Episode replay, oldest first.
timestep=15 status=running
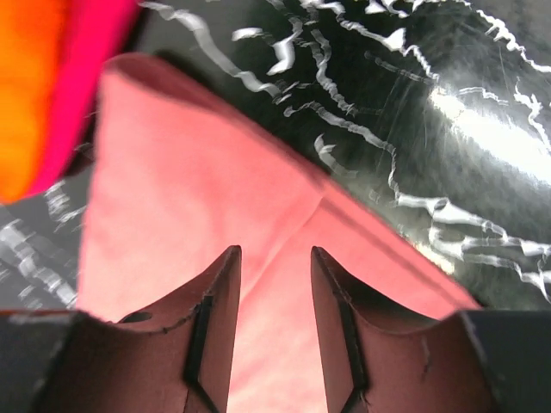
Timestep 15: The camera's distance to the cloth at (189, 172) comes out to 19.7 cm.
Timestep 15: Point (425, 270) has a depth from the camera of 18.8 cm.
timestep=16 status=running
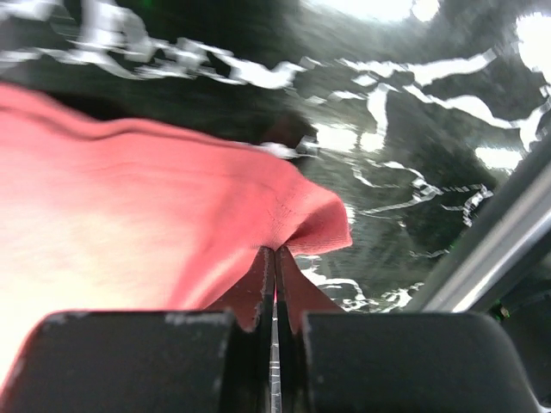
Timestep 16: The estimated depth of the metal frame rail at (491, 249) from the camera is 22.9 cm.
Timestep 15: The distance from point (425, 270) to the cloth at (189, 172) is 14.6 cm.
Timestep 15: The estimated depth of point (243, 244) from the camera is 21.6 cm.
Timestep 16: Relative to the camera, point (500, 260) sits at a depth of 22.3 cm.
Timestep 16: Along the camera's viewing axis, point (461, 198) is 17.8 cm out.
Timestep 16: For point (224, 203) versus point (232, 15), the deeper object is point (224, 203).
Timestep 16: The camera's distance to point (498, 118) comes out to 14.7 cm.
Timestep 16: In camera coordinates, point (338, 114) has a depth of 13.9 cm.
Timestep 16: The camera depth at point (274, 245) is 15.9 cm.
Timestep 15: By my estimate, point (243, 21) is 15.5 cm from the camera.
